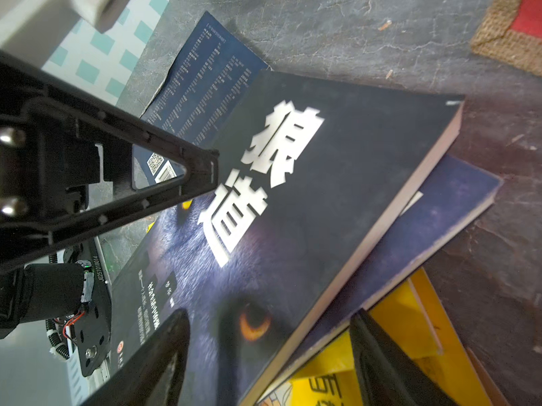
(1) Please identify which of the spot at pixel (x=421, y=208) and the spot at pixel (x=225, y=318) is nearest the camera.
Solution: Looks like the spot at pixel (x=421, y=208).
(2) Which is closer to where the photo was taken from, the spot at pixel (x=140, y=253) or the spot at pixel (x=191, y=314)?
Solution: The spot at pixel (x=191, y=314), I think.
(3) farther from camera: the spot at pixel (x=511, y=270) than the spot at pixel (x=119, y=267)? (Y/N)
Solution: N
(4) depth from camera for the spot at pixel (x=245, y=290)
Solution: It's about 10.3 centimeters away.
